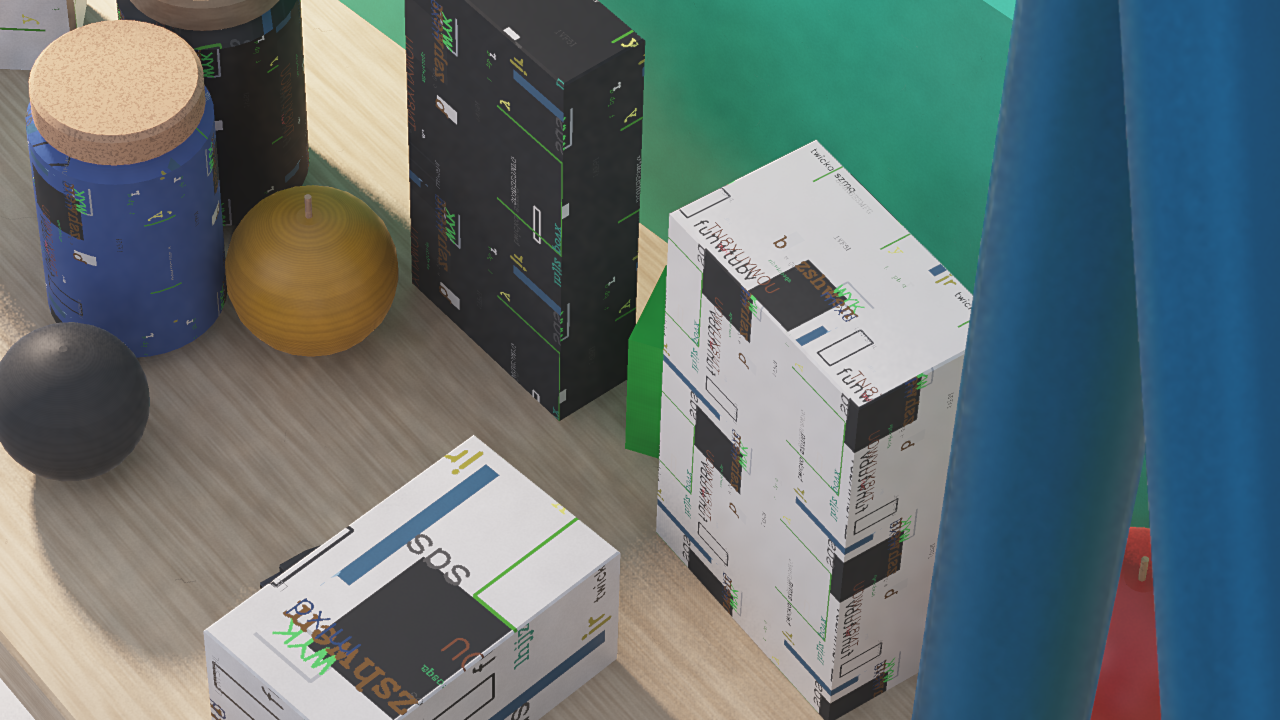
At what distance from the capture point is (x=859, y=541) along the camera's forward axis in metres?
1.343

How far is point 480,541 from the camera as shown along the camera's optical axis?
138.6 cm

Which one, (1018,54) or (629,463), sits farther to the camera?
(629,463)

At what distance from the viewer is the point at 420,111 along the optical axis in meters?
1.466

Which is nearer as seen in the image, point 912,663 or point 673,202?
point 912,663

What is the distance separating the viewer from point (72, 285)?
1.488 m

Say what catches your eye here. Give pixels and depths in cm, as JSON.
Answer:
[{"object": "jar", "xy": [127, 184], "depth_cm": 144.0}]

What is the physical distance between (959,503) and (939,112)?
415mm

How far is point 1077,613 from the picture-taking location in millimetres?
1004

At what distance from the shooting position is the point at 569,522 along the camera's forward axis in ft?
4.569

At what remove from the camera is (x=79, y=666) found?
1423mm

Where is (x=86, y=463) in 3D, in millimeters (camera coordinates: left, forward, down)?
(195, 1448, 36)

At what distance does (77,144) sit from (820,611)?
30.6 centimetres

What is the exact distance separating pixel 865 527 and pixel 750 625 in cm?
10.6

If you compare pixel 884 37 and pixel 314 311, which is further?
pixel 314 311

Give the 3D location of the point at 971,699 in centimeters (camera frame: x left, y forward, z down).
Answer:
(-8.3, 103.6, 8.5)

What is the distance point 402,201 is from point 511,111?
6.71 inches

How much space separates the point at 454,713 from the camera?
1363 millimetres
